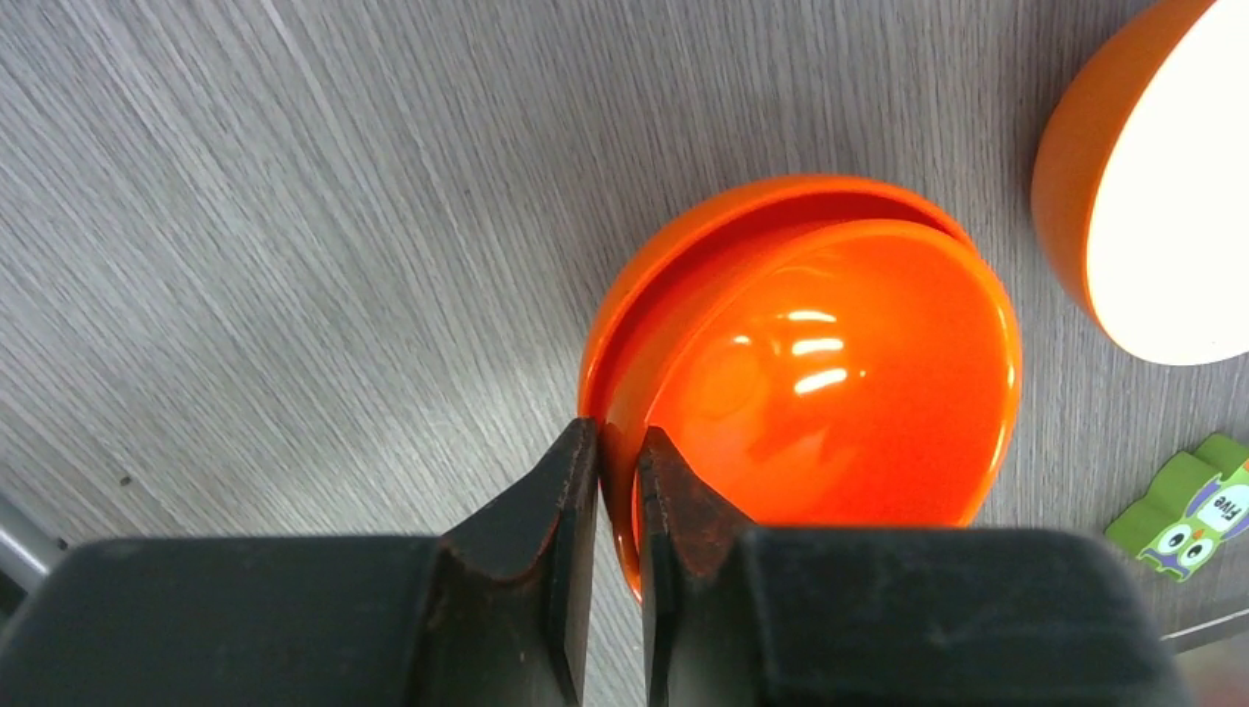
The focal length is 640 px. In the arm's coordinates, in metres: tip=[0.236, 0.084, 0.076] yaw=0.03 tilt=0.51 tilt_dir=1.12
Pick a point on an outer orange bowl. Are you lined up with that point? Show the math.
Outer orange bowl: at (626, 302)
Going straight down, the gripper lands at: (566, 333)
Gap right in the image ≈ 0.002 m
Gap up in the image ≈ 0.033 m
Image right, in the arm's axes = (cos(yaw), sin(yaw)) = (cos(0.03), sin(0.03)) = (1.000, 0.030)
Image up, in the arm's axes = (-sin(yaw), cos(yaw)) = (-0.030, 1.000)
Move = gap right × image right + gap up × image up = 0.002 × (1.000, 0.030) + 0.033 × (-0.030, 1.000) = (0.001, 0.033) m
Target = tip + move = (0.236, 0.084) + (0.001, 0.033) = (0.237, 0.117) m
Length of the move = √(0.001² + 0.033²) = 0.033 m
Lined up (within 0.02 m)? 0.033 ≥ 0.02, so no
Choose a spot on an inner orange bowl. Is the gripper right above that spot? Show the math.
Inner orange bowl: at (825, 370)
Going straight down, the gripper lands at: (566, 333)
Gap right in the image ≈ 0.063 m
Gap up in the image ≈ 0.002 m
Image right, in the arm's axes = (cos(yaw), sin(yaw)) = (cos(0.03), sin(0.03)) = (1.000, 0.030)
Image up, in the arm's axes = (-sin(yaw), cos(yaw)) = (-0.030, 1.000)
Move = gap right × image right + gap up × image up = 0.063 × (1.000, 0.030) + 0.002 × (-0.030, 1.000) = (0.063, 0.004) m
Target = tip + move = (0.236, 0.084) + (0.063, 0.004) = (0.299, 0.088) m
Length of the move = √(0.063² + 0.004²) = 0.063 m
Lined up (within 0.02 m)? 0.063 ≥ 0.02, so no
